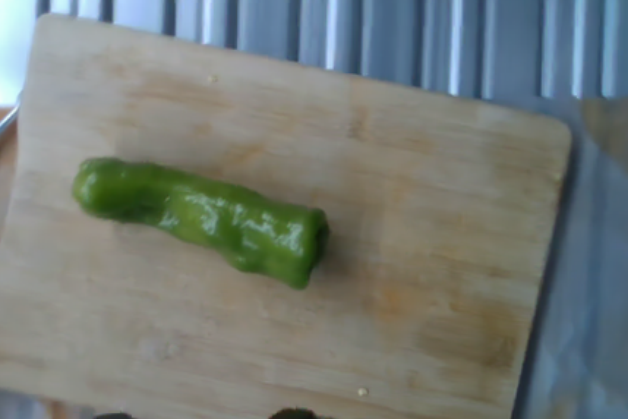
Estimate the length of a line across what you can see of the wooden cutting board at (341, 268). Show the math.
Actual size ≈ 32.8 cm
Edge pixels: (12, 198), (533, 309)
Apparent size = √((533 - 12)² + (309 - 198)²) = 533 px
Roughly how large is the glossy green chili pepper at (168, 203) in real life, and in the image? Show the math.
Actual size ≈ 14.3 cm
Edge pixels: (77, 174), (323, 254)
Apparent size = √((323 - 77)² + (254 - 174)²) = 259 px
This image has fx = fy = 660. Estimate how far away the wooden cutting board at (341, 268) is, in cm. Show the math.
Distance = focal length × actual size / apparent size = 660 × 32.8 / 533 = 40.6 cm
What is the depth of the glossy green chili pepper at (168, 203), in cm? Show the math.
Distance = focal length × actual size / apparent size = 660 × 14.3 / 259 = 36.4 cm
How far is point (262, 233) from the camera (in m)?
0.36
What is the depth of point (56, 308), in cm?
40.7
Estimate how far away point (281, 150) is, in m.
0.41
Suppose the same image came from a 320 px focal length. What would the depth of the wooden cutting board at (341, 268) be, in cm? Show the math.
Distance = focal length × actual size / apparent size = 320 × 32.8 / 533 = 19.7 cm
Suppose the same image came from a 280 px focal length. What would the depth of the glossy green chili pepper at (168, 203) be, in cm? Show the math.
Distance = focal length × actual size / apparent size = 280 × 14.3 / 259 = 15.5 cm
